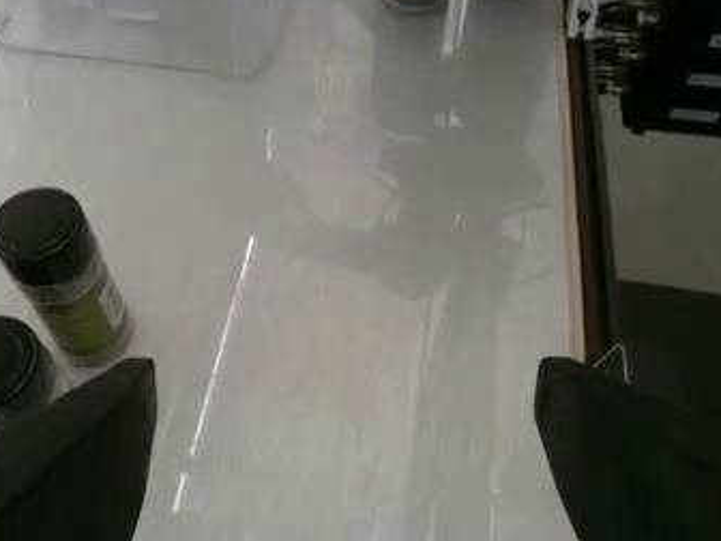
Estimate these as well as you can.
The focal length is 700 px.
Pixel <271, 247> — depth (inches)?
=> About 17.0 in
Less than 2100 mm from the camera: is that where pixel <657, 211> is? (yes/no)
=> Yes
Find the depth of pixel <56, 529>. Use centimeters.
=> About 7.0 cm
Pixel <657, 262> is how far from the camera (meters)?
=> About 1.498 m
